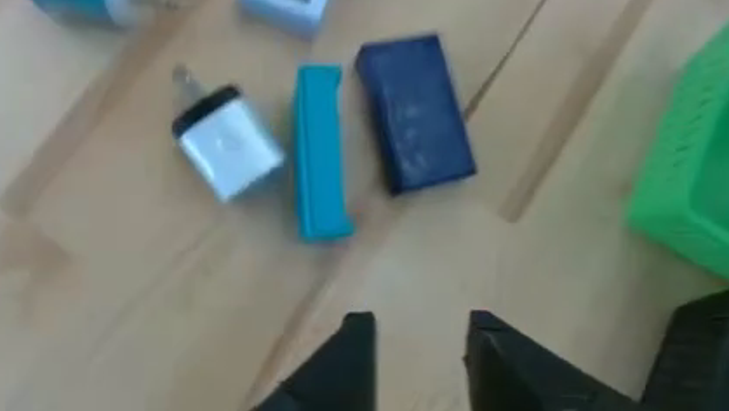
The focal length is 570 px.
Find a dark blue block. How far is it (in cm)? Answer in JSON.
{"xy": [399, 65], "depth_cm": 22.6}
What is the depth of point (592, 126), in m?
0.26
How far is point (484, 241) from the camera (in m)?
0.24
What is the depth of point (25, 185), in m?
0.21
